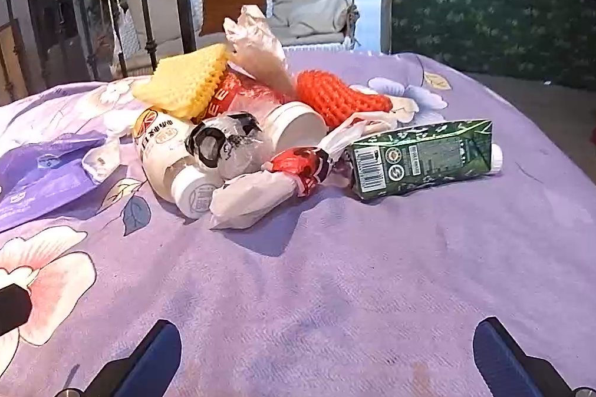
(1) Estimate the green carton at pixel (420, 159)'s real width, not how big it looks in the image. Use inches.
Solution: Somewhere near 2.1 inches.
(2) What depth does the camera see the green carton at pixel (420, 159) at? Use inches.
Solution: It's roughly 11.3 inches from the lens.
